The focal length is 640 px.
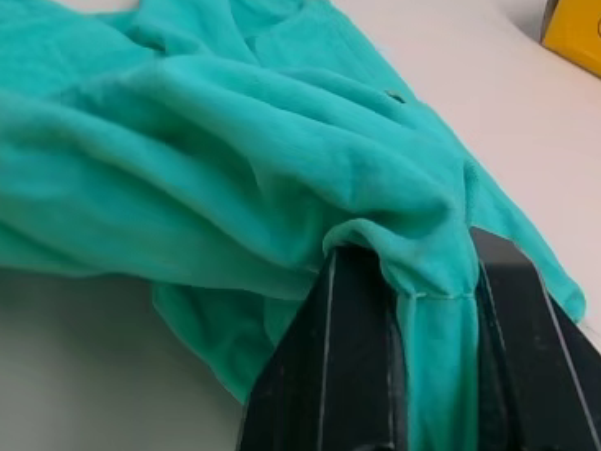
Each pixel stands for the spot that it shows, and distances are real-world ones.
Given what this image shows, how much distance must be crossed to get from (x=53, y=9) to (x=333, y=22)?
0.510 feet

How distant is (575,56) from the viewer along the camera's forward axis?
468 millimetres

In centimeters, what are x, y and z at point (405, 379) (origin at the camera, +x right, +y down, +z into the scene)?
(1.0, 1.5, 6.2)

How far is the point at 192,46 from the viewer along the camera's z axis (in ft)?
0.952

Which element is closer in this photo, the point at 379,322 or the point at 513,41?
the point at 379,322

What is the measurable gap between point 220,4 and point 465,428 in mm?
309

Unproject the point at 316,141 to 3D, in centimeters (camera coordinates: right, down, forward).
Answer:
(0.2, -1.1, 8.2)

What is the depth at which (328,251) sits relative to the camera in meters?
0.077

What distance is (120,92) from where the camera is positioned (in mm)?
101

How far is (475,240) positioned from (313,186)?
0.069 feet

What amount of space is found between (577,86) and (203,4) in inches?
10.70

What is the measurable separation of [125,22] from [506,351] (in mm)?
296

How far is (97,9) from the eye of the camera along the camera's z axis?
1.198 ft

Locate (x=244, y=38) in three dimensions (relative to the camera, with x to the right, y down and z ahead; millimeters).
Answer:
(-29, -98, 346)

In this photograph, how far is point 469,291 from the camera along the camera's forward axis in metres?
0.069

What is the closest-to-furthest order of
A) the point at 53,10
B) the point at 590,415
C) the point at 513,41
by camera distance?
1. the point at 590,415
2. the point at 53,10
3. the point at 513,41

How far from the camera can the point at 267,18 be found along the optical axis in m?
0.369

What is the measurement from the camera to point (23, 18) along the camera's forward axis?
10.60 inches

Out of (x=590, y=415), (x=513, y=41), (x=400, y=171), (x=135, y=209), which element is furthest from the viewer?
(x=513, y=41)

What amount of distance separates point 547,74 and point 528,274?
0.421 meters

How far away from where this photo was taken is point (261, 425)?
0.061 metres

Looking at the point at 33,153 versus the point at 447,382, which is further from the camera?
the point at 33,153
